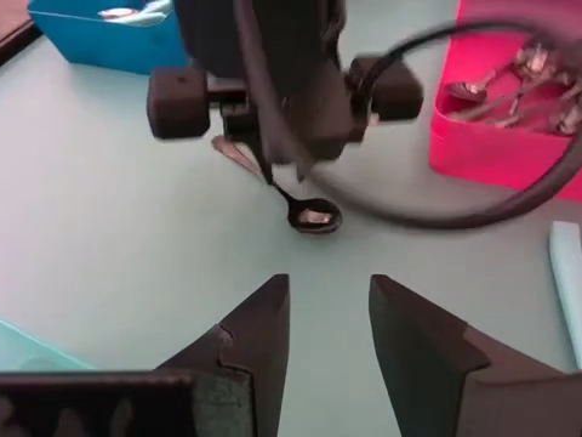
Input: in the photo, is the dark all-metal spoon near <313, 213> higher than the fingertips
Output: yes
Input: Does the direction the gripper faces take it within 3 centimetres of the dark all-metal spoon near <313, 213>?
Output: no
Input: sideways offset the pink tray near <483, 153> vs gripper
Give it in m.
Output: right: 0.138
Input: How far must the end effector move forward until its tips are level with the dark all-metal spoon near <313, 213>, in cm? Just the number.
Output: 20.4
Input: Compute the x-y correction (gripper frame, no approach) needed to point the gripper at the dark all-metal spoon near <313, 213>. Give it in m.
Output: right: 0.004 and down: 0.046
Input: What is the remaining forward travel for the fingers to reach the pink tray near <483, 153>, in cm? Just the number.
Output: 21.2
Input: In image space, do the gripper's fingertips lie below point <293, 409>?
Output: no
